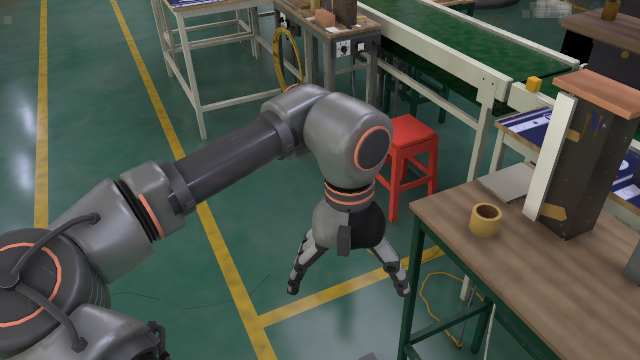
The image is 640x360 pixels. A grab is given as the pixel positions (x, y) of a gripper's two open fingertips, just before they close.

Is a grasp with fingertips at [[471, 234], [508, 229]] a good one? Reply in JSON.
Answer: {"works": false, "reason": "slips"}

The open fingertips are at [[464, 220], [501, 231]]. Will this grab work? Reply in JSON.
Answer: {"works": true}

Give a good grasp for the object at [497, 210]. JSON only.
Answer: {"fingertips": [[466, 217], [503, 226]]}

